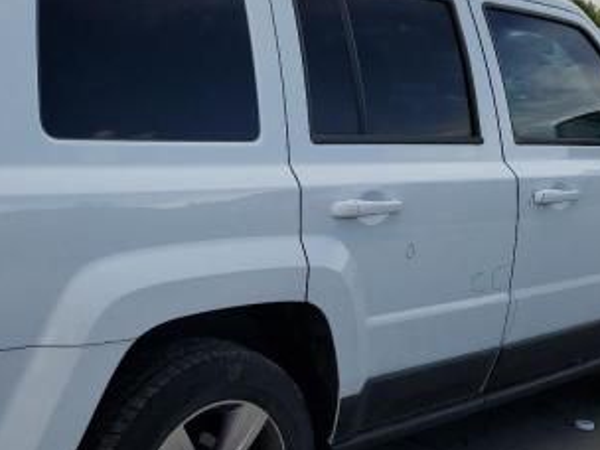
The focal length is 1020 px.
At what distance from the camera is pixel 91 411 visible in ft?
7.71

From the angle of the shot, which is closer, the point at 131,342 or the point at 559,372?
the point at 131,342

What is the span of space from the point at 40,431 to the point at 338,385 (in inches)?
41.2

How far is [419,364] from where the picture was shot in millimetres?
3331

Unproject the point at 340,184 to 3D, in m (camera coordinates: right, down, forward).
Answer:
(0.11, -0.11, 2.92)

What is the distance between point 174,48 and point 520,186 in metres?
1.46

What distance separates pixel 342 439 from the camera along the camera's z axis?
10.4ft

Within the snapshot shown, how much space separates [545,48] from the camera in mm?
3942

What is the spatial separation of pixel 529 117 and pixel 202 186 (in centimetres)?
163

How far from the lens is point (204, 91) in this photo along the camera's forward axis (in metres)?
2.67

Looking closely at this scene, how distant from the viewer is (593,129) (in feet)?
13.5

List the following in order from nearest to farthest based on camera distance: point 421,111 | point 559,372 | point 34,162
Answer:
1. point 34,162
2. point 421,111
3. point 559,372

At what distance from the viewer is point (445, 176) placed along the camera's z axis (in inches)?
129

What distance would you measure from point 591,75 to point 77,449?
2684 mm

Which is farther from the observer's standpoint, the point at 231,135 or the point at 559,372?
the point at 559,372

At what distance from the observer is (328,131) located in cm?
297

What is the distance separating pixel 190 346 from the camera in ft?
8.62

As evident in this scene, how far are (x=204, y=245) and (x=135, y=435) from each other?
0.50 m

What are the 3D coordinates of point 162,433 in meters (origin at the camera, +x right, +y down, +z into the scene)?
(-0.34, 0.52, 2.52)

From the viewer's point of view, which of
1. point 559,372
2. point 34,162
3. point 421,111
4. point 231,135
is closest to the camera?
point 34,162

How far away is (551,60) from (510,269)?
34.3 inches

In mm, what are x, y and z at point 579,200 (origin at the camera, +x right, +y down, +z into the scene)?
(1020, -88, 3866)

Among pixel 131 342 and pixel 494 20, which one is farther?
pixel 494 20
